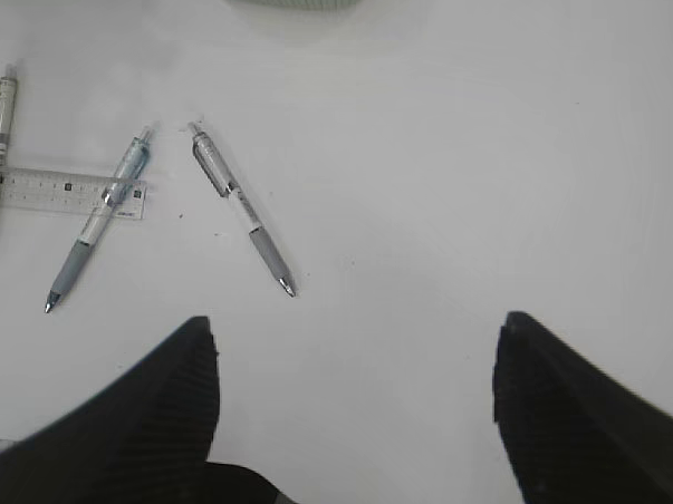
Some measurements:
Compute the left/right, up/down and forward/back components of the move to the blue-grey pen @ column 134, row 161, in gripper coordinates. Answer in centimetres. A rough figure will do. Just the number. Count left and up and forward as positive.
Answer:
(+15, -6, +29)
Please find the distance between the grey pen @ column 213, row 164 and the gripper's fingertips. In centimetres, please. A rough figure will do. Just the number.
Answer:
31
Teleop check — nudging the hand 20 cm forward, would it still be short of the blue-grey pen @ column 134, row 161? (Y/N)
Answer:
Y
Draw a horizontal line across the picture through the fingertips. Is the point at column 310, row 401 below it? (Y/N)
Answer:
Y
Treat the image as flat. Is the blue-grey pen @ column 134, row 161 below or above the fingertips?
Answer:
above
